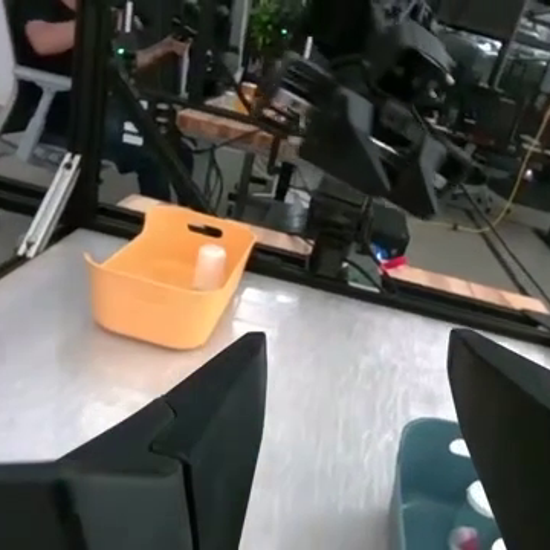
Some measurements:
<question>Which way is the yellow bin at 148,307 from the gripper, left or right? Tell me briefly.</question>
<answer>Left for the yellow bin at 148,307.</answer>
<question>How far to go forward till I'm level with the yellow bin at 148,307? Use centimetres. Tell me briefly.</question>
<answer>Still 33.9 cm.</answer>
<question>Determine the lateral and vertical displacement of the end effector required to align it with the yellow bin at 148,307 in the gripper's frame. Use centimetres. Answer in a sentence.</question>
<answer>It's 17.6 cm to the left and 14.3 cm down in the gripper's frame.</answer>
